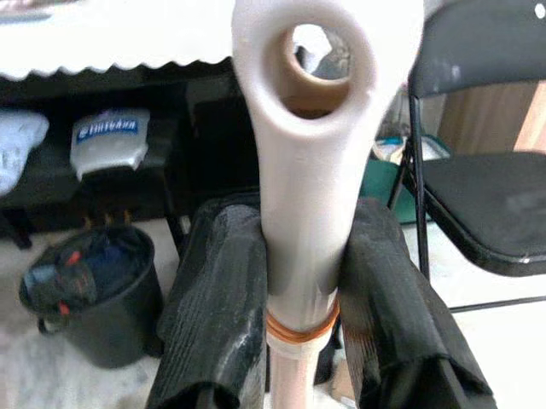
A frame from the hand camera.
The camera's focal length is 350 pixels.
nearer the camera? point (144, 109) or point (394, 155)
point (144, 109)
Compare the depth of point (133, 134) and point (528, 123); which is closer to the camera?
point (133, 134)
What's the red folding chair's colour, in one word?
Black
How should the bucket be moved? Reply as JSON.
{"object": "bucket", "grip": "rim or handle", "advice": "keep it upright so the contents don't spill"}
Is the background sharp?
No, the background looks soft and blurry.
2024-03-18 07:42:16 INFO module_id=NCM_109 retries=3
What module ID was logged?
The module ID is NCM_109.
For point (60, 143) and point (428, 25), how much farther from the camera is the first? I need it in centimetres. Number only.
15.2
In this image, is the short broom handle at (307, 182) over 5 cm away from the camera? Yes or no?
Yes.
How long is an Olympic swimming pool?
An Olympic swimming pool is 50 metres long.
